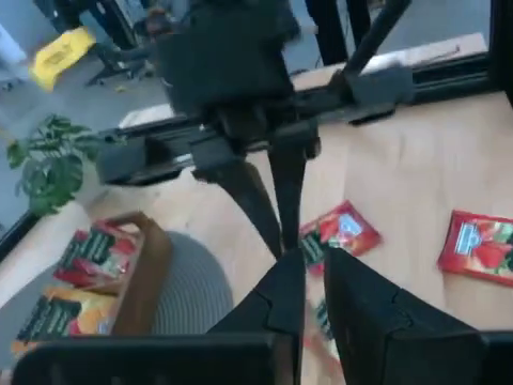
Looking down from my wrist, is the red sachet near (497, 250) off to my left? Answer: No.
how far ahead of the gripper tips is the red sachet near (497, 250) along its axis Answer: 14.8 cm.
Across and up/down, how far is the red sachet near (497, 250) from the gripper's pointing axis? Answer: Right 16.5 cm and down 8.0 cm.
